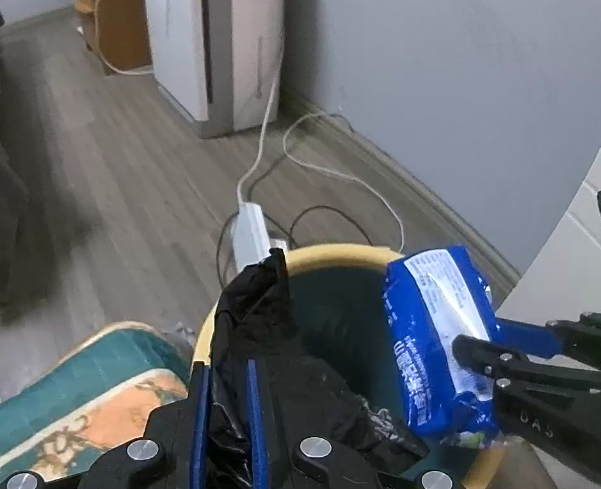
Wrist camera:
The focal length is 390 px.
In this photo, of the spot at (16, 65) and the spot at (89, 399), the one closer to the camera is the spot at (89, 399).
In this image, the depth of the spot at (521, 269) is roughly 64 centimetres.
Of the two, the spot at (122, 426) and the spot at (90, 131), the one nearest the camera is the spot at (122, 426).
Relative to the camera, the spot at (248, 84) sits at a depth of 92 centimetres.
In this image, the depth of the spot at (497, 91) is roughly 56 centimetres.
